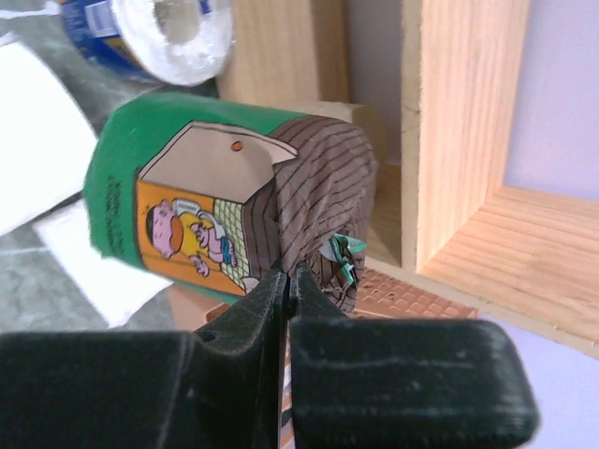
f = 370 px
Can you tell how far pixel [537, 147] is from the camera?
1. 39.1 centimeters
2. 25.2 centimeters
1
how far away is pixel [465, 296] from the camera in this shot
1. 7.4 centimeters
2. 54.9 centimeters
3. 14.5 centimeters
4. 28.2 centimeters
4
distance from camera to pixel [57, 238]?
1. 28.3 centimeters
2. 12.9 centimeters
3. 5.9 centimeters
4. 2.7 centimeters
1
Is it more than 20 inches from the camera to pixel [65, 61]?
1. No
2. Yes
1
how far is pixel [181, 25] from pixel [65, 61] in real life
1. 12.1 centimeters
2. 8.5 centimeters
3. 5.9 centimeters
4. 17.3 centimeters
1
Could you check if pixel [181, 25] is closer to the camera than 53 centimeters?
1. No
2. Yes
2
